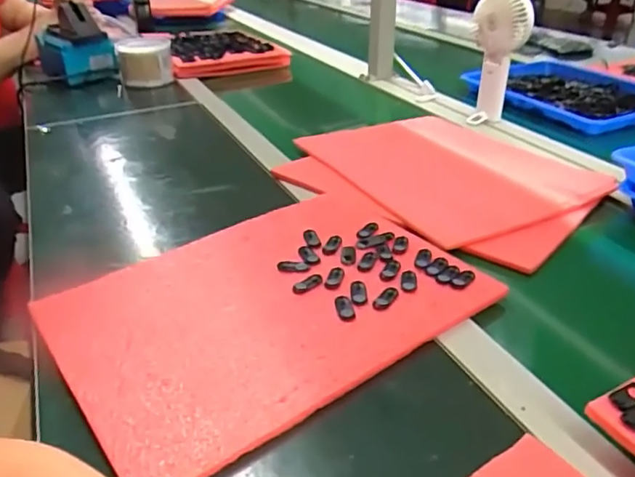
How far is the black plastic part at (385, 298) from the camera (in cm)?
49.3
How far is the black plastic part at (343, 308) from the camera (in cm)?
48.2
